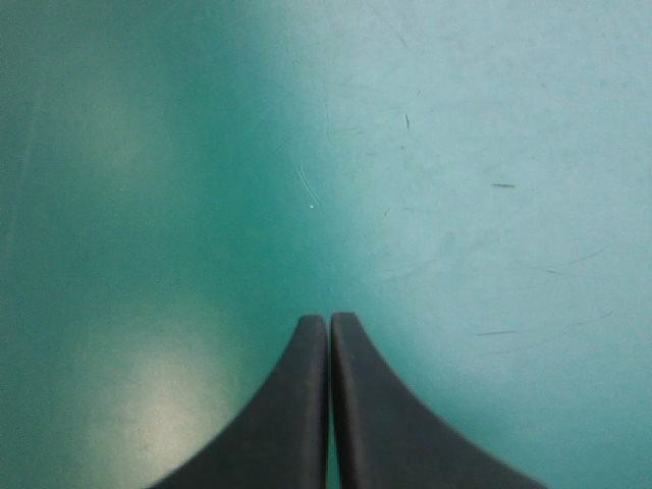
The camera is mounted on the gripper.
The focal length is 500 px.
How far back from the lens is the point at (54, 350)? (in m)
0.231 m.
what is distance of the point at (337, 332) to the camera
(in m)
0.104 m.
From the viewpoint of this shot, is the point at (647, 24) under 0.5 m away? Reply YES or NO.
YES.
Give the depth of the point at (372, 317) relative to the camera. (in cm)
22.2 cm.
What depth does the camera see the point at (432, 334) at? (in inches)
8.6 in.
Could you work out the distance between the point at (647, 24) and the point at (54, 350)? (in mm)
317 mm.
